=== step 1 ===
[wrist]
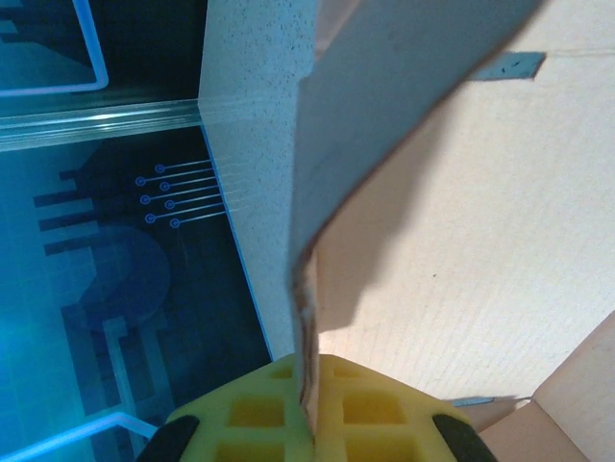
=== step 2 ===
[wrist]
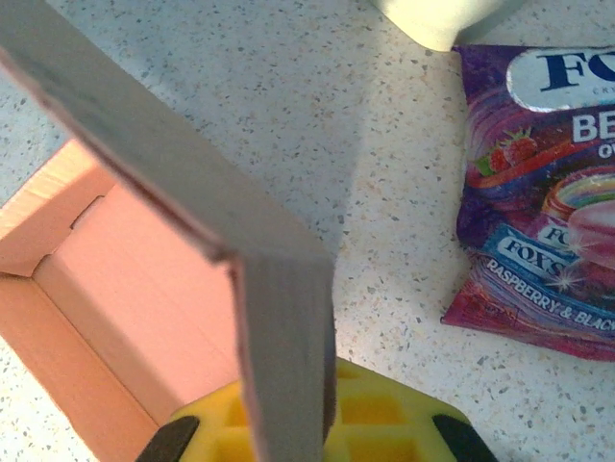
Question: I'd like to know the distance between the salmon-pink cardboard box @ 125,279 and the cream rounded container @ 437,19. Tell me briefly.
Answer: Best guess: 214 mm.

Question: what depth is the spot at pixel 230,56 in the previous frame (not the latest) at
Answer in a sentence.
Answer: Its depth is about 452 mm.

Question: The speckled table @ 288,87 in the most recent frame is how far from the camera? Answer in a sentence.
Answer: Its depth is about 218 mm.

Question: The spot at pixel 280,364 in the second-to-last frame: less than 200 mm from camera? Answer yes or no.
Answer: Yes

